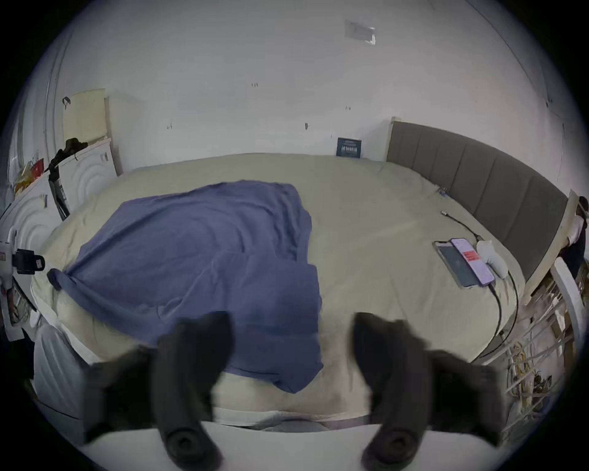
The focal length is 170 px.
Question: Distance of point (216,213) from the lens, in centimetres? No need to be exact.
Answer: approx. 36 cm

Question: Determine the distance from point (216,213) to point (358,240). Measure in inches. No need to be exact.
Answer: approx. 12 in

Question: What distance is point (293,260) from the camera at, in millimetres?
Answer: approx. 288 mm

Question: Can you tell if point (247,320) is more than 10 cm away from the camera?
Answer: yes

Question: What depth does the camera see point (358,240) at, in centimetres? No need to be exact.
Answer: approx. 33 cm

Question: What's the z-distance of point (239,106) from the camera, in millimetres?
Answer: approx. 874 mm

